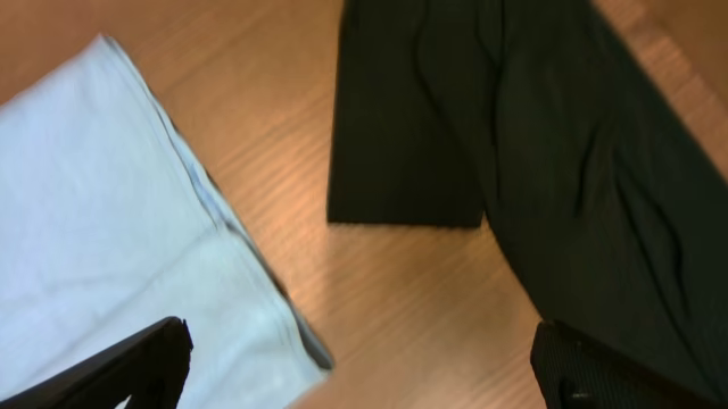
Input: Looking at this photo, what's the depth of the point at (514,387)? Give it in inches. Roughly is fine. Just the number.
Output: 13
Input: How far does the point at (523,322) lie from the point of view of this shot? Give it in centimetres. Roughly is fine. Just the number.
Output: 32
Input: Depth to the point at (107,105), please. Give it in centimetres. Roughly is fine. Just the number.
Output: 31
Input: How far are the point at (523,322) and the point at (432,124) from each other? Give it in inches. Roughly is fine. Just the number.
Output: 8
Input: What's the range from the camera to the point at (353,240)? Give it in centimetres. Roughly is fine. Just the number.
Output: 32
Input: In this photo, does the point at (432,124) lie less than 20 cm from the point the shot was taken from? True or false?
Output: False.
